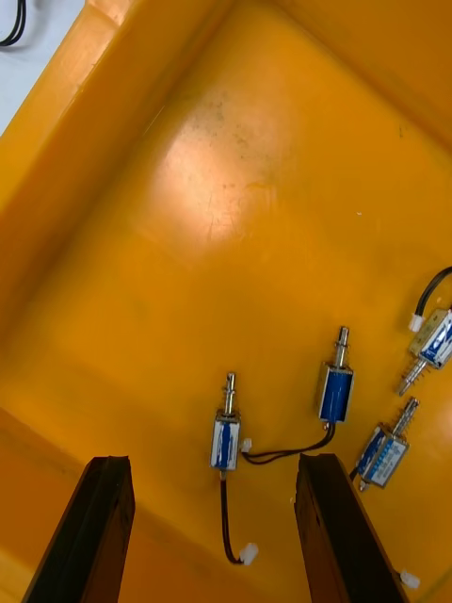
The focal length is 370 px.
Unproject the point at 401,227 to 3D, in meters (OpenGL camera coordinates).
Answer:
(0.101, 0.035, -0.201)

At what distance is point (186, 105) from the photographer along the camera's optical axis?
0.641 feet

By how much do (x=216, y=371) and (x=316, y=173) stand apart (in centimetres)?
12.3

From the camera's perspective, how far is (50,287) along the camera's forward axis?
208 millimetres

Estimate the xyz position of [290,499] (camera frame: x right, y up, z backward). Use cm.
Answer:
(4.4, -12.5, -22.2)

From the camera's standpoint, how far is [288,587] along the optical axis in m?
0.23

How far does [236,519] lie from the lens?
0.23m

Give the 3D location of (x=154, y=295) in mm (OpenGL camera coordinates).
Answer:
(-35, -2, -208)

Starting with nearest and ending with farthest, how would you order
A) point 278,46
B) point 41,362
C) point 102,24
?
1. point 102,24
2. point 278,46
3. point 41,362

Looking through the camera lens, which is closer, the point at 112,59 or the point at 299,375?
the point at 112,59

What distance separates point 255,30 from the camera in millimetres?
190

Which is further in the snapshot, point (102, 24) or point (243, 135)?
point (243, 135)

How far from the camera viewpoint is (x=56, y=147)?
14.6 cm

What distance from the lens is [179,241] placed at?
0.20 metres

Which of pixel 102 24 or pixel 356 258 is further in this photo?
pixel 356 258

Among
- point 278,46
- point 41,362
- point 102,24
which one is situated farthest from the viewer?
point 41,362

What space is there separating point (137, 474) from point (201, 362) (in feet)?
0.27

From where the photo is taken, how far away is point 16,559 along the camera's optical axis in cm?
16.0

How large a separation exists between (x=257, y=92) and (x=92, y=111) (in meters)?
0.09

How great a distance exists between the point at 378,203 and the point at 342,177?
2.4 cm

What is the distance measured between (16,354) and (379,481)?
216 millimetres

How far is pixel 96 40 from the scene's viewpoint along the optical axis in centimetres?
13.4

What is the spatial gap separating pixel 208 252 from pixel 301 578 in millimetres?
211
